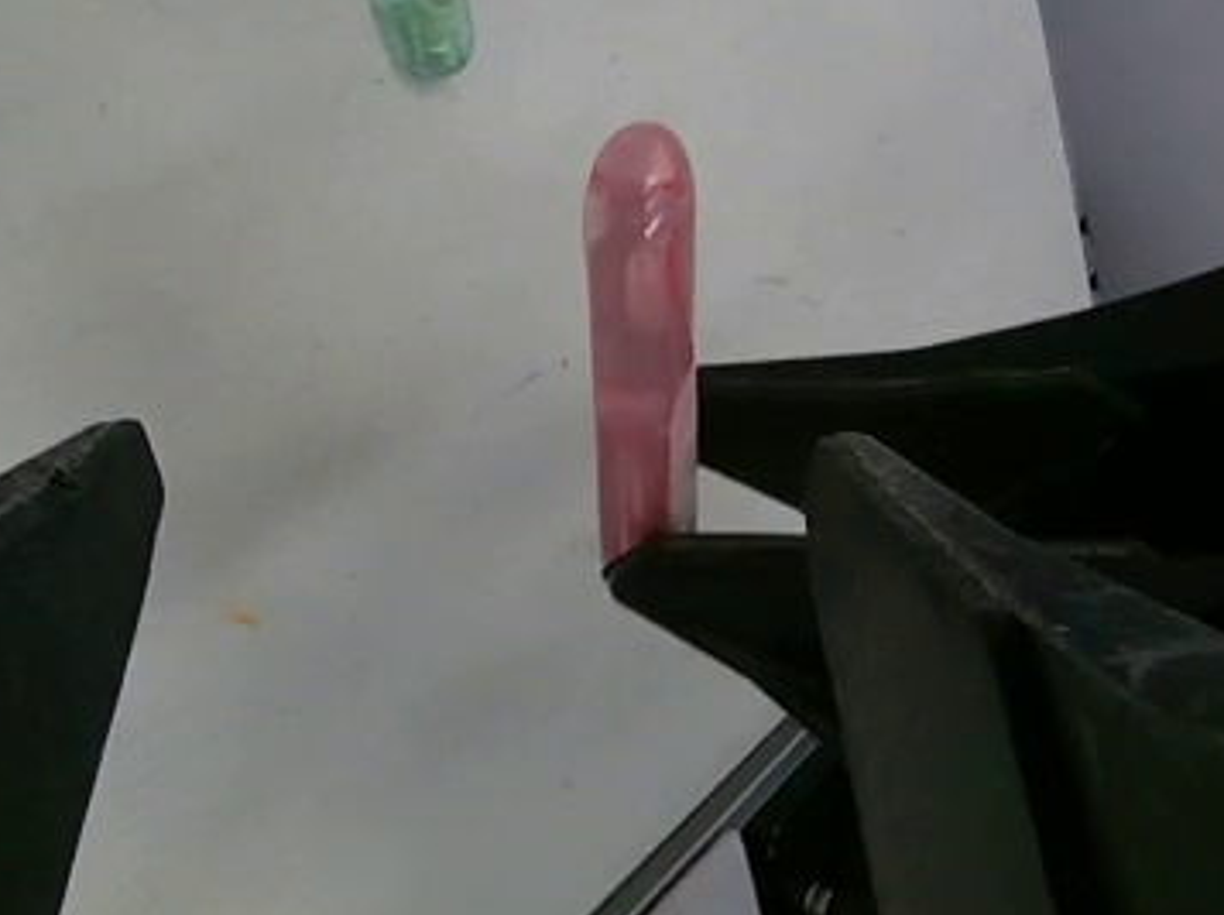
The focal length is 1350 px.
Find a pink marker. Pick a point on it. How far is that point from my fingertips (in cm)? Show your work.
Where the fingertips would meet: pixel (474, 459), depth ≈ 14.9 cm
Pink marker: pixel (642, 176), depth ≈ 15.6 cm
Forward = object depth - fingertip depth = 15.6 - 14.9 = 0.7 cm
Right of the fingertips ≈ 1.9 cm
Down from the fingertips ≈ -3.2 cm
Straight-line distance = √(forward² + right² + down²) = √(0.7² + 1.9² + (-3.2)²) = 3.8 cm
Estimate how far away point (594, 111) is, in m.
0.398
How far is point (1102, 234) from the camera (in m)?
0.679
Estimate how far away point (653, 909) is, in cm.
41.1
